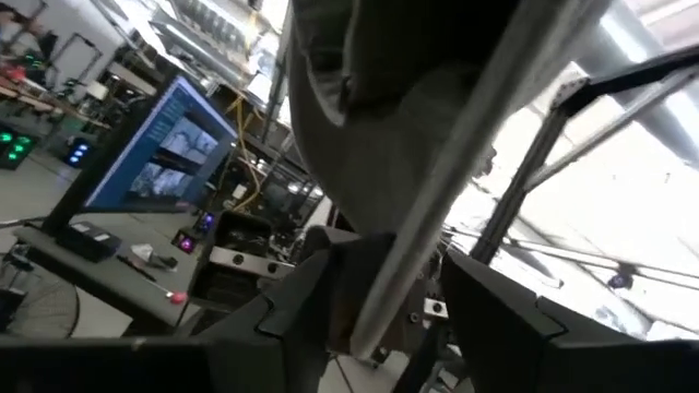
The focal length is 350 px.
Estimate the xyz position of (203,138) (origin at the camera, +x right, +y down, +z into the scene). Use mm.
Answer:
(-495, -207, 1175)

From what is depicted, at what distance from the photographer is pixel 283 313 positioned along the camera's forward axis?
0.07 metres

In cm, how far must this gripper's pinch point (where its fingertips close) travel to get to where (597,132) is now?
66.9

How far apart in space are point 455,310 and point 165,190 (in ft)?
4.13

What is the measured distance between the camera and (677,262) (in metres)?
2.48

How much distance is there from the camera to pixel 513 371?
67 mm

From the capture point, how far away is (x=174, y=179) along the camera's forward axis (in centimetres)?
117.5

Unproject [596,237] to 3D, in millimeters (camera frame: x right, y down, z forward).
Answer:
(2149, 328, 3079)

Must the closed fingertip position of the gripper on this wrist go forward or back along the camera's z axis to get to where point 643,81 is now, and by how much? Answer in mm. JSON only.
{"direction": "forward", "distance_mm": 469}

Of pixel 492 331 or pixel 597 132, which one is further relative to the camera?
pixel 597 132

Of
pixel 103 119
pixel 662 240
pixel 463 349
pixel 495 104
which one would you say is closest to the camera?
pixel 495 104

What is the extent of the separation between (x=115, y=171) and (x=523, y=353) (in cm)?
102.0

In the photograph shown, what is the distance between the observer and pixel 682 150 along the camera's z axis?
1.85 metres

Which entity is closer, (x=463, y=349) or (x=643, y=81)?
(x=463, y=349)

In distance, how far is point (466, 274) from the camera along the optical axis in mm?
87

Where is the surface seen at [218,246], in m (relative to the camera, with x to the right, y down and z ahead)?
(-0.076, 0.026, 0.202)

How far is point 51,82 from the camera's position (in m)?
4.20

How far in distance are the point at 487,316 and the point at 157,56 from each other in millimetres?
5909

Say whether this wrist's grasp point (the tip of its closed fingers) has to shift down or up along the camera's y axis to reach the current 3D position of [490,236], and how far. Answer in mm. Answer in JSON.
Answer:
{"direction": "down", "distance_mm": 48}

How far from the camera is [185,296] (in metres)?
1.01

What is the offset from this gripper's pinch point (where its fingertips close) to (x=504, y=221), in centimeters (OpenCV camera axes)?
(27.1, 2.0, 54.4)

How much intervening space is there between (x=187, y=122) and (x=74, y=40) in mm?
4666

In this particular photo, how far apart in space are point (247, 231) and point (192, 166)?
1.15 m

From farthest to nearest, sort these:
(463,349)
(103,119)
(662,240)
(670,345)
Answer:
(103,119)
(662,240)
(463,349)
(670,345)

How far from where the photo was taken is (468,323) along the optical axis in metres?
0.09

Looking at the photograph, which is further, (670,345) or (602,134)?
(602,134)

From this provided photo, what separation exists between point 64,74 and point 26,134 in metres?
0.88
